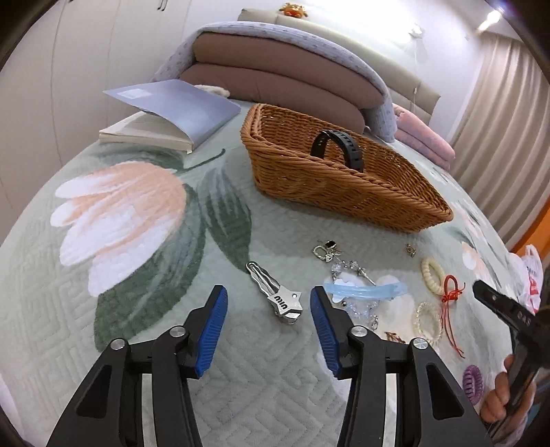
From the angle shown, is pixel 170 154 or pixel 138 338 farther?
pixel 170 154

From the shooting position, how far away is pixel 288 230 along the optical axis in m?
0.194

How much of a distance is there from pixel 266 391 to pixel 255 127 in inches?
8.35

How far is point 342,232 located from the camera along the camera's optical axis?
214 mm

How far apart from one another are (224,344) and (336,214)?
180mm

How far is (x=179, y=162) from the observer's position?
225 millimetres

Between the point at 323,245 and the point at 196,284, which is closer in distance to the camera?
the point at 196,284

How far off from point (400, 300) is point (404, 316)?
0.017m

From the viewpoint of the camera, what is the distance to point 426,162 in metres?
0.914

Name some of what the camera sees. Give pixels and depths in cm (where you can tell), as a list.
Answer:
- blue clip (368, 291): 15.4 cm
- open book (172, 117): 22.8 cm
- cream coil ring (433, 273)
- purple coil tie (473, 380)
- black band (342, 143)
- red cord (450, 292)

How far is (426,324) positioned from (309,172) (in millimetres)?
190

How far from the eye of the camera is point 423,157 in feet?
3.299

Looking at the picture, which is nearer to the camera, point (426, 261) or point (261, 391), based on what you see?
point (261, 391)

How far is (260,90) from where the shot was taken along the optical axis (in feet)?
1.673

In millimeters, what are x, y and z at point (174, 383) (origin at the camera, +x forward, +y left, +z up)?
(49, 30, -46)

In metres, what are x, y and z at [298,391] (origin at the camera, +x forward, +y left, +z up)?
(0.101, -0.017, -0.093)

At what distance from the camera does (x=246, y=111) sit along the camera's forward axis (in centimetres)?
45.0

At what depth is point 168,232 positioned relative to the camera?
0.155 meters
